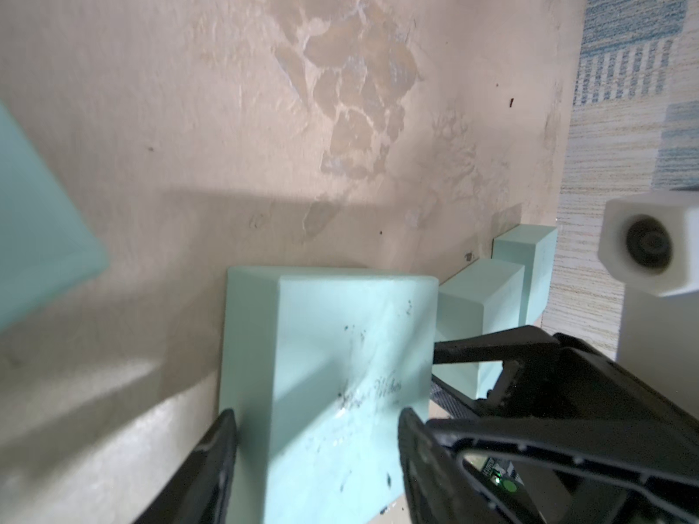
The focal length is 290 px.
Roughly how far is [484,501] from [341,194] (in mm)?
111

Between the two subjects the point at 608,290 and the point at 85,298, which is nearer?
the point at 85,298

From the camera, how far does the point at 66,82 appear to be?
0.204ft

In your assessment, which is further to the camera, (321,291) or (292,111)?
(292,111)

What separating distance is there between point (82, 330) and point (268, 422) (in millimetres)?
57

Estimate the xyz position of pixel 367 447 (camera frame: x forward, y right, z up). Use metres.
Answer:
(0.114, 0.006, -0.066)

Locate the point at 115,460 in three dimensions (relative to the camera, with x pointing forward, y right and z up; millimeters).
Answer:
(86, -73, -58)

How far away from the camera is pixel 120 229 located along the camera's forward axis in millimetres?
77

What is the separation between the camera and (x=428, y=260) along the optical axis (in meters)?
0.21

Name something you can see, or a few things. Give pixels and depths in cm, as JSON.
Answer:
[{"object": "box", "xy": [337, 353], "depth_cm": 9.8}]

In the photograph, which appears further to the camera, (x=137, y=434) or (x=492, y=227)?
(x=492, y=227)

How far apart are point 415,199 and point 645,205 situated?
0.322 ft

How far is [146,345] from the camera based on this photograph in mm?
87

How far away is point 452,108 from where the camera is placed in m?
0.20

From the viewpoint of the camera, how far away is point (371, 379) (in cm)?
11.3

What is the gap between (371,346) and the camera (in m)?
0.11

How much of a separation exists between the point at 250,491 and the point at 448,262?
7.72 inches

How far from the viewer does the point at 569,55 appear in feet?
1.31
